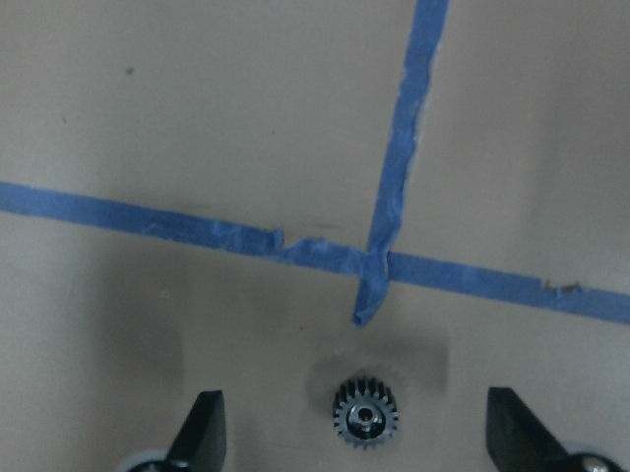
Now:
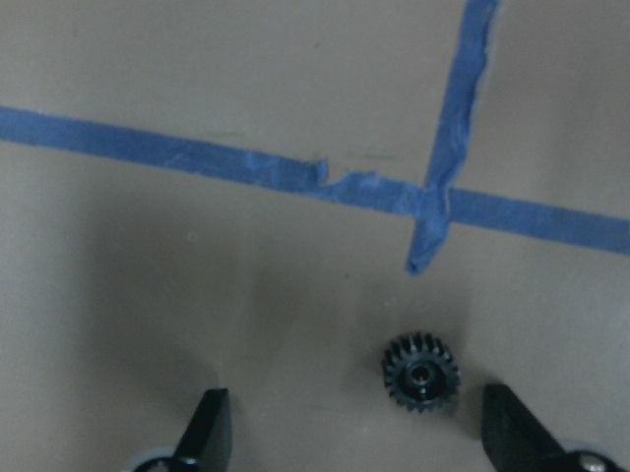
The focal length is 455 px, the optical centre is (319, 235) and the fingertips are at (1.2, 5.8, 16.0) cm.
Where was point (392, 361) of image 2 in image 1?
[339, 404]
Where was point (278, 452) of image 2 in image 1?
out of view
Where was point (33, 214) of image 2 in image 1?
[24, 275]
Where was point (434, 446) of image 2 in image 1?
out of view
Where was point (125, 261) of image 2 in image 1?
[107, 314]
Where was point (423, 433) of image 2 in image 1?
[370, 467]
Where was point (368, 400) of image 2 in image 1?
[321, 438]
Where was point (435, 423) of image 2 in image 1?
[380, 458]
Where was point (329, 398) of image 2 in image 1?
[287, 437]
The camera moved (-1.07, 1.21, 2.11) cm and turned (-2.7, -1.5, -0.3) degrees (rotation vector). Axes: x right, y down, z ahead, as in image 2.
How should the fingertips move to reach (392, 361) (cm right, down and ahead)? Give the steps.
Match in image 1: (339, 404)
Lens distortion: small
Without the rotation = (339, 404) rotated by (2.7, 1.5, 0.3) degrees = (350, 380)
Disparity in x = 350 - 392 = -42 px
Pixels from centre = 350 - 319 = 31 px
Depth = (focal length · move right - pixels from centre · move ahead) / disparity = (455 · (-1.07) - 31 · 2.11) / (-42) = (-486.85 - 65.41) / (-42) = -552.26 / (-42) = 13.1 cm
Right of the camera = (x - centre x) · depth / focal length = (392 - 319) · 13.1 / 455 = 2.1 cm
Down from the camera = (y - centre y) · depth / focal length = (361 - 235) · 13.1 / 455 = 3.6 cm
From the fingertips = (right, down, depth) - fingertips = (2.1, 3.6, 13.1) - (1.2, 5.8, 16.0) = (0.9, -2.2, -2.9) cm
If I closed now, would that point be between the fingertips? no
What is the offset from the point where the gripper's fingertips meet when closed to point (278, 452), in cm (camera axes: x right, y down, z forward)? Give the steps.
Match in image 1: out of view, so can't triangulate
Depth by eye ≈ 15.0 cm
Right of the camera = (x - centre x) · depth / focal length = (278 - 319) · 15.0 / 455 = -1.4 cm
Down from the camera = (y - centre y) · depth / focal length = (452 - 235) · 15.0 / 455 = 7.2 cm
From the fingertips = (right, down, depth) - fingertips = (-1.4, 7.2, 15.0) - (1.2, 5.8, 16.0) = (-2.6, 1.4, -1.0) cm
If I closed now, would that point be between the fingertips? maybe
